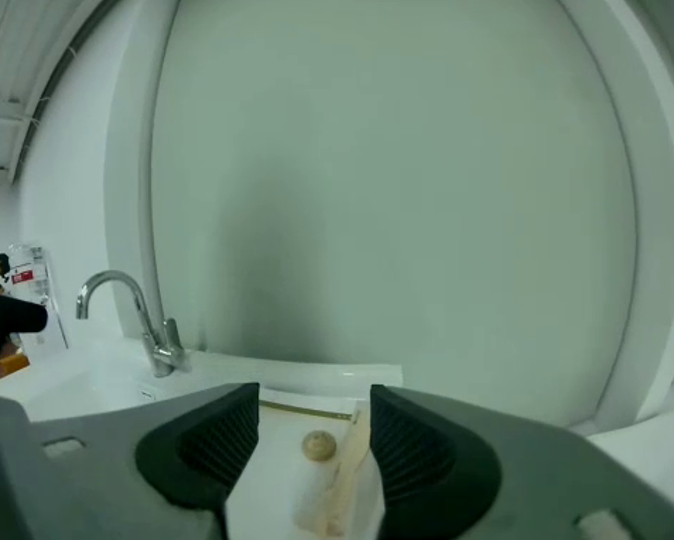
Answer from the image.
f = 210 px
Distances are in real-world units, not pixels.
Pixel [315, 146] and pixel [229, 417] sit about 19 inches from each other.
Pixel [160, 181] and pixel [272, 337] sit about 24 inches from each other.
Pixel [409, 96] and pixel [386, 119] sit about 3 inches from each other.
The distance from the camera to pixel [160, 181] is 20 inches.
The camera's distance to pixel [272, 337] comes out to 20 inches.
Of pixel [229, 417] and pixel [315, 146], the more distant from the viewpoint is pixel [315, 146].
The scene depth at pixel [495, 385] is 17 inches.
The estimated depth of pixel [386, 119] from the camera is 16 inches.
